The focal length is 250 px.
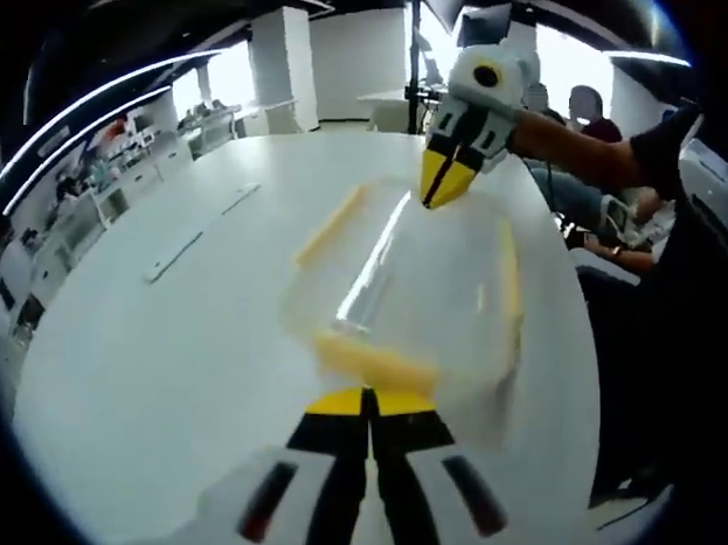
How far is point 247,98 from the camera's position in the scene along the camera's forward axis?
3663mm

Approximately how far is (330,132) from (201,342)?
80.9cm

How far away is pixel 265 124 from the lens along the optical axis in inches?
100.96

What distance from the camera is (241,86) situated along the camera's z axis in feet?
11.554

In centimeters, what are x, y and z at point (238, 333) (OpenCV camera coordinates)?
(-12.7, 6.1, 22.1)

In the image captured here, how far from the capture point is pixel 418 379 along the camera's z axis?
182 mm

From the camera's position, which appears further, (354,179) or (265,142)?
(265,142)

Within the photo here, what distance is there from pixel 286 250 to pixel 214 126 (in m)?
2.534

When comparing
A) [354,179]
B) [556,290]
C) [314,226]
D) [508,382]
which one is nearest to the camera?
[508,382]

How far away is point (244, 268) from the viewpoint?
28.8 cm

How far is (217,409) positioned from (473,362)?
0.229 m

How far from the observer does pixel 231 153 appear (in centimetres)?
75.9

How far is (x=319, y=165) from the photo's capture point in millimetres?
524

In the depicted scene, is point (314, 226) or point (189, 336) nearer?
point (189, 336)

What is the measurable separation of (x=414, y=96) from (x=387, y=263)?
32.80 inches

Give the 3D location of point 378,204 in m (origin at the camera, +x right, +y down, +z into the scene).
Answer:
(0.022, -0.106, 0.373)

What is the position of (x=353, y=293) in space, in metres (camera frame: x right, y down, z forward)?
(-0.011, 0.021, 0.252)

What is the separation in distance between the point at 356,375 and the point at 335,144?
0.653 meters

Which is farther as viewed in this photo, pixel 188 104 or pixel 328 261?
pixel 188 104

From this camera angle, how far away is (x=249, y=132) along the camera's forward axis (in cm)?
232.7

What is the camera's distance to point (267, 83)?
3122 mm

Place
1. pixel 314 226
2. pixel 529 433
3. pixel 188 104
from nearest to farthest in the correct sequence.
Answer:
pixel 529 433, pixel 314 226, pixel 188 104

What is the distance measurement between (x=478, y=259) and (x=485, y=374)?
0.146 m
